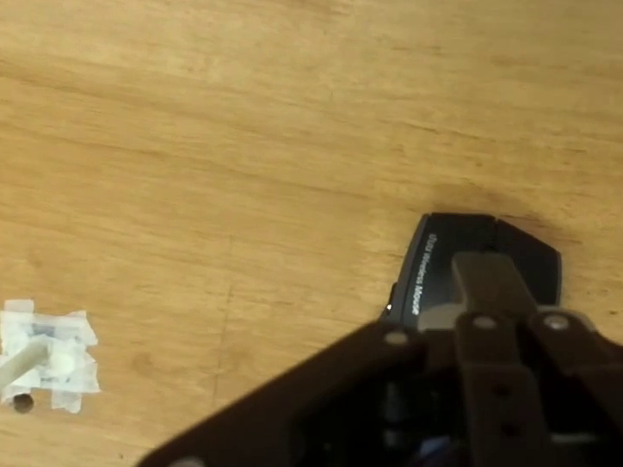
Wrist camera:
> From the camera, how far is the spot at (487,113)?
23.5 cm
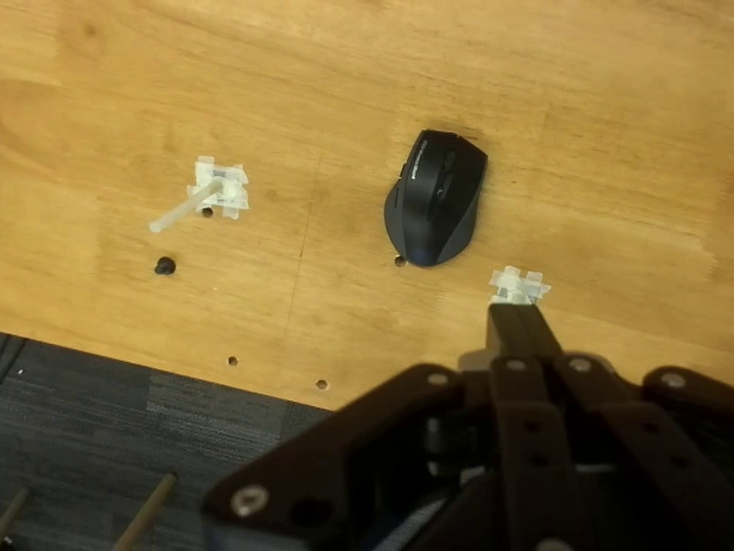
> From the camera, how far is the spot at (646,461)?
8.5 cm
